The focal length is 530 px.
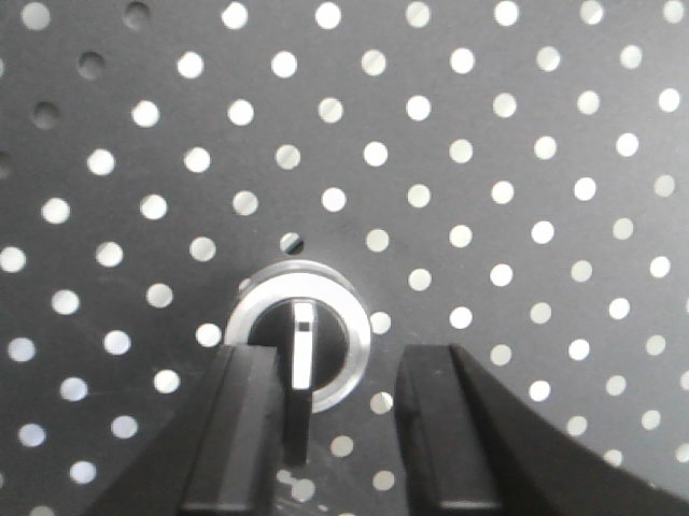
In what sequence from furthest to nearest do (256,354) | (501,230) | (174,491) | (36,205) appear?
(501,230), (36,205), (256,354), (174,491)

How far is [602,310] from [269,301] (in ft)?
0.353

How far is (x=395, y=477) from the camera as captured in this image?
0.532 ft

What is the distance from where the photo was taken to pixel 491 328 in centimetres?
16.8

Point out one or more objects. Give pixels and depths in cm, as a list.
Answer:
- knob (299,344): 12.5 cm
- pegboard (517,161): 16.4 cm

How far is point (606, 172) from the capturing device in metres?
0.164

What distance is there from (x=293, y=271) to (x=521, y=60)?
0.289ft

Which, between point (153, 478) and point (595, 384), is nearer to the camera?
point (153, 478)

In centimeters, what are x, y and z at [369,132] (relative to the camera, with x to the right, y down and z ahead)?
(0.7, -3.1, 15.0)

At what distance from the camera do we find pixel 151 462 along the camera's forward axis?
7.6 cm

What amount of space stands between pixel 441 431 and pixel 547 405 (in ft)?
0.329

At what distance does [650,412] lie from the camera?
16.4 centimetres

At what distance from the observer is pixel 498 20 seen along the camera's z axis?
0.157 metres

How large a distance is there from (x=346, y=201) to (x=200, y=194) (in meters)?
0.042

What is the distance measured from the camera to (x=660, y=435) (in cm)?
15.9

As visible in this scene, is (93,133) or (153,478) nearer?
(153,478)

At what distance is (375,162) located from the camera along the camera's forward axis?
151 millimetres

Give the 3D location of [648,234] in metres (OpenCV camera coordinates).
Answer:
(0.095, -0.002, 0.167)
